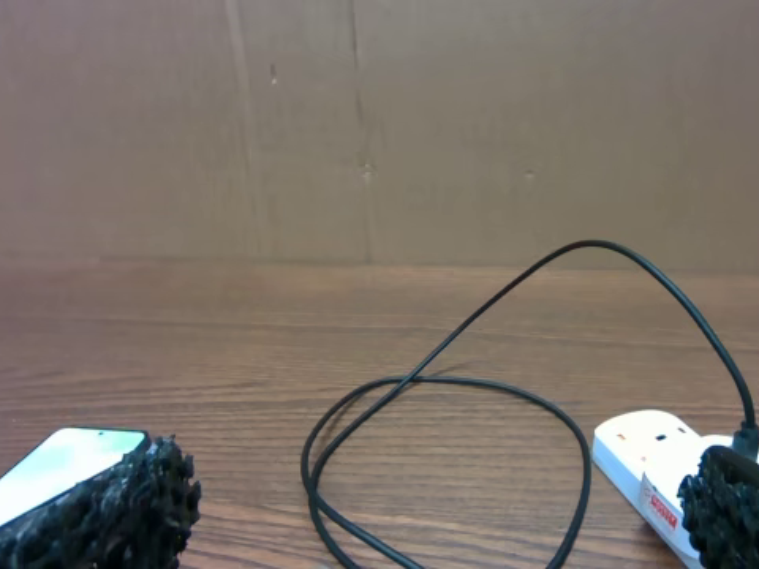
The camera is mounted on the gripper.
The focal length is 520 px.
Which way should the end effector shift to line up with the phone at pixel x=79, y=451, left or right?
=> Left.
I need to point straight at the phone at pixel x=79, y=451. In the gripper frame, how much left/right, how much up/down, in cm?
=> Left by 25.5 centimeters, down by 17.9 centimeters.
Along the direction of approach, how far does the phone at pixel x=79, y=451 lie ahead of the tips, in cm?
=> 19.6 centimeters.
